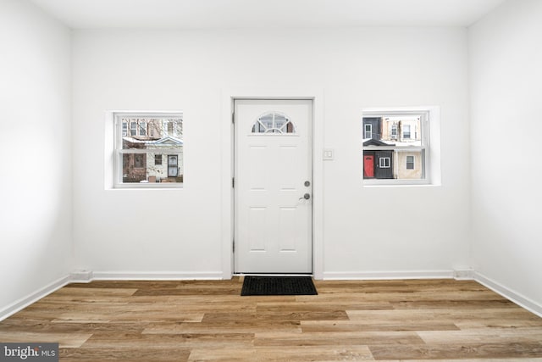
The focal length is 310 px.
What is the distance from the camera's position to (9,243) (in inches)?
105

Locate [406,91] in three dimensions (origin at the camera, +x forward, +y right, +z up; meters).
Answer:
(3.45, 1.50, 0.99)

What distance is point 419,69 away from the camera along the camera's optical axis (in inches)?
136

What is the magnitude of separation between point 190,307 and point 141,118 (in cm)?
223

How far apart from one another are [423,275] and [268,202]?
6.22 feet

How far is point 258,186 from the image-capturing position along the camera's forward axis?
11.7ft

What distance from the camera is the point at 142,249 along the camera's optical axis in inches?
137

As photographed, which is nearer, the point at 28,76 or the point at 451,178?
the point at 28,76

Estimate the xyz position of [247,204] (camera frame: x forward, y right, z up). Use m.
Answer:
(3.58, -0.27, -0.27)

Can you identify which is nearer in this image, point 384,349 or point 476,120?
point 384,349

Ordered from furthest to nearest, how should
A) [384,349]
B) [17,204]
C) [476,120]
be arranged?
1. [476,120]
2. [17,204]
3. [384,349]

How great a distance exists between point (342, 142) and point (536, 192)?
1747 mm

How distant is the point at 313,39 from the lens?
136 inches

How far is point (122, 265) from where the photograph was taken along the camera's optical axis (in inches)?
137

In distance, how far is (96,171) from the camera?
347cm

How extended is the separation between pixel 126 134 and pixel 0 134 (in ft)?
4.18

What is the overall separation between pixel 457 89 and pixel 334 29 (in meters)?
1.51

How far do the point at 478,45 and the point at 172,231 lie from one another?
385 cm

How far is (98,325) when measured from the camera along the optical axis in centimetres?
246

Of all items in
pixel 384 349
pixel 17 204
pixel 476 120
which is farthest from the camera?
pixel 476 120

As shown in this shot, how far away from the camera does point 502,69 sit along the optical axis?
9.81ft

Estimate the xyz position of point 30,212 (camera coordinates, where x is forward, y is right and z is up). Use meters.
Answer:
(2.89, -2.23, -0.29)

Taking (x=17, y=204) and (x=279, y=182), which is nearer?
(x=17, y=204)
